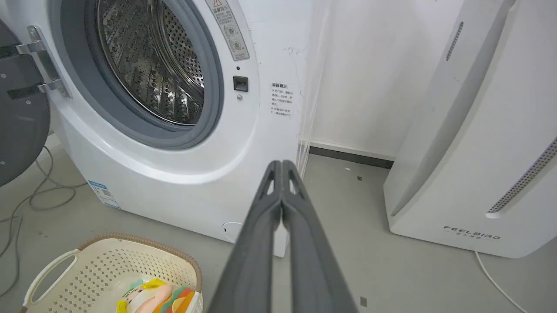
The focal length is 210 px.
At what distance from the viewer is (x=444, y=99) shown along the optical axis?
470 mm

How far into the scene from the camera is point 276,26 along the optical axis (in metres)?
0.25

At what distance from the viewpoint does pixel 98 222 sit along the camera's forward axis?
668 mm

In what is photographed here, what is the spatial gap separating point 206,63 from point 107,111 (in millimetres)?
294

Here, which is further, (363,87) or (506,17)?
(363,87)

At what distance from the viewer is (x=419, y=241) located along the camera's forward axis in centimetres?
65.9

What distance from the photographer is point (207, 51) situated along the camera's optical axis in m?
0.31

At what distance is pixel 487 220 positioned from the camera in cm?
52.3

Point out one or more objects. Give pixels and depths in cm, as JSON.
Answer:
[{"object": "toy", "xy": [153, 301], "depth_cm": 43.4}, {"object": "basket", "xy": [108, 264], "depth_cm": 50.1}]

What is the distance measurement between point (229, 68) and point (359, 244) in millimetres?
613

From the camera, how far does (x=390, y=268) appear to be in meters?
0.59

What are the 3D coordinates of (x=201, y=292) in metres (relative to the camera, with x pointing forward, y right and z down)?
(0.394, -0.143, 0.259)

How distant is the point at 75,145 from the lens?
0.52 meters

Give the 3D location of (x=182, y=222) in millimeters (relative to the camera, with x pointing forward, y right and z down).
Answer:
(611, -273, 195)

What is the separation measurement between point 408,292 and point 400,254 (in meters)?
0.11

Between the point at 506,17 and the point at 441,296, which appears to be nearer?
the point at 506,17

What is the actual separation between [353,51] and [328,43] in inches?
3.39

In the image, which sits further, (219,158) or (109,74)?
(109,74)
